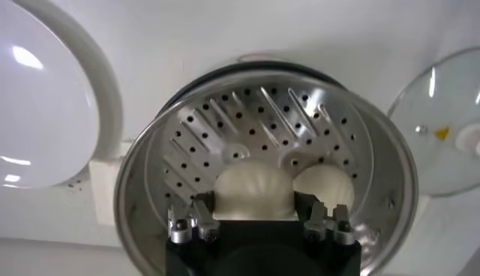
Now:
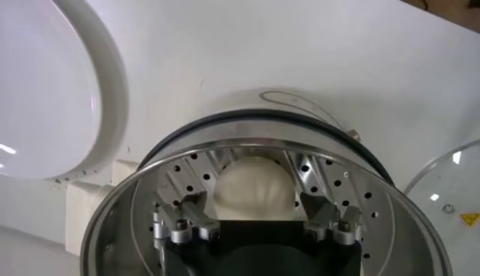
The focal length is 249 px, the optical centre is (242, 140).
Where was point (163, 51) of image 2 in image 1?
[141, 39]
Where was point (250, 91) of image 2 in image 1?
[229, 60]
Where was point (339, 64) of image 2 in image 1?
[302, 18]
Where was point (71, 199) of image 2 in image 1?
[95, 174]
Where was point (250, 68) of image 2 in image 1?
[224, 38]
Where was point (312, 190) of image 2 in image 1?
[296, 126]
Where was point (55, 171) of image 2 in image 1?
[69, 172]
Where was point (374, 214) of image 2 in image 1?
[353, 136]
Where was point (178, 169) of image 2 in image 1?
[179, 135]
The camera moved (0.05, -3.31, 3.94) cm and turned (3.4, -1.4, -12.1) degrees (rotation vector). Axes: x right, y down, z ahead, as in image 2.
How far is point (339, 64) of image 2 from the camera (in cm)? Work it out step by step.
In image 1: (302, 18)
Lens distortion: small
Corrected for the turn = (302, 18) rotated by (-3.4, 1.4, 12.1) degrees = (329, 50)
Shift in y = 50 - 64 = -14 px
Pixels from centre = 50 - 140 = -90 px
Depth = (focal length · move down - pixels from centre · move ahead) / shift = (249 · (-3.31) - (-90) · 3.94) / (-14) = (-824.19 - (-354.6)) / (-14) = -469.59 / (-14) = 33.5 cm
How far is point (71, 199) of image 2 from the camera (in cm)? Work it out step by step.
In image 1: (95, 174)
Lens distortion: small
Corrected for the turn = (95, 174) rotated by (-3.4, 1.4, 12.1) degrees = (97, 158)
Shift in y = 158 - 199 = -41 px
Pixels from centre = 158 - 140 = 18 px
Depth = (focal length · move down - pixels from centre · move ahead) / shift = (249 · (-3.31) - 18 · 3.94) / (-41) = (-824.19 - 70.92) / (-41) = -895.11 / (-41) = 21.8 cm
